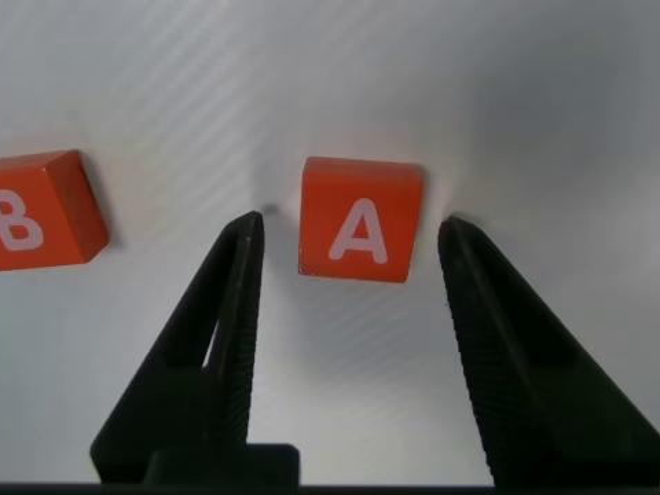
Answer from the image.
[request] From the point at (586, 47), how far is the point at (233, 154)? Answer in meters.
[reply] 0.091
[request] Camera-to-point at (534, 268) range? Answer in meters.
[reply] 0.134
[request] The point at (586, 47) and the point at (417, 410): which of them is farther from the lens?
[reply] point at (417, 410)
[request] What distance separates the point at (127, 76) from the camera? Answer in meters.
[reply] 0.112
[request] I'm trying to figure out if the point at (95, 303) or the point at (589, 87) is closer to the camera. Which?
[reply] point at (589, 87)
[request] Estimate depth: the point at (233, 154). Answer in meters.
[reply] 0.121
